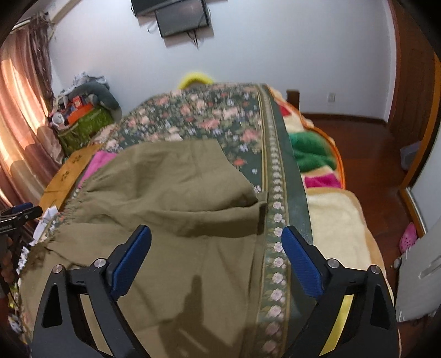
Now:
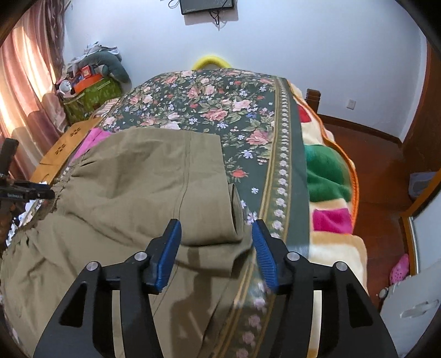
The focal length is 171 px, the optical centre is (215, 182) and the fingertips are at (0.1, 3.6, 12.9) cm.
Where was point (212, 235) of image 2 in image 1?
[233, 201]
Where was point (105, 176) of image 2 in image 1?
[124, 183]
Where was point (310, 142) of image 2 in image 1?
[293, 130]
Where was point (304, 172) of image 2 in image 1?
[291, 151]
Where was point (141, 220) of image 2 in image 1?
[172, 205]
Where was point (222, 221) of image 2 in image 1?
[238, 191]
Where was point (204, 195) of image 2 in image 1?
[218, 179]
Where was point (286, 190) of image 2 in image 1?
[279, 166]
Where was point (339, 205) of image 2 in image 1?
[326, 171]
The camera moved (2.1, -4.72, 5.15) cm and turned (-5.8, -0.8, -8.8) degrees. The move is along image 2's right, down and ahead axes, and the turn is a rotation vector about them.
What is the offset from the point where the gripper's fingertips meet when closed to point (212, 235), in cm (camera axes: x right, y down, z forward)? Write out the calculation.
Same point in image 1: (233, 201)
Lens distortion: small
With the camera's turn undone = (233, 201) rotated by (5.8, 0.8, 8.8) degrees = (233, 186)
Parallax in y = 186 − 235 = -49 px
Pixels from centre = 186 − 182 = 4 px
Depth = (focal length × move down − pixels from centre × move ahead) ÷ parallax = (171 × (-4.72) − 4 × 5.15) ÷ (-49) = (-807.12 − 20.6) ÷ (-49) = -827.72 ÷ (-49) = 16.9 cm
Right of the camera = (x − centre x) × depth ÷ focal length = (212 − 215) × 16.9 ÷ 171 = -0.3 cm
Down from the camera = (y − centre y) × depth ÷ focal length = (235 − 182) × 16.9 ÷ 171 = 5.2 cm
Offset = (right, down, depth) − fingertips = (-0.3, 5.2, 16.9) − (0.1, 3.6, 12.9) = (-0.4, 1.6, 4.0) cm
Between the fingers? no
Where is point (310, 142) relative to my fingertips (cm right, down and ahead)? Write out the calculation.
Same point in image 1: (293, 130)
Lens distortion: large, but it mostly cancels out here
With the camera's turn undone = (293, 130) rotated by (5.8, 0.8, 8.8) degrees = (307, 124)
Parallax in y = 124 − 142 = -18 px
Pixels from centre = 124 − 182 = -58 px
Depth = (focal length × move down − pixels from centre × move ahead) ÷ parallax = (171 × (-4.72) − (-58) × 5.15) ÷ (-18) = (-807.12 − (-298.7)) ÷ (-18) = -508.42 ÷ (-18) = 28.2 cm
Right of the camera ≈ 18.0 cm
Down from the camera ≈ -7.7 cm
Offset = (right, down, depth) − fingertips = (18.0, -7.7, 28.2) − (0.1, 3.6, 12.9) = (17.9, -11.3, 15.3) cm
Between the fingers? no
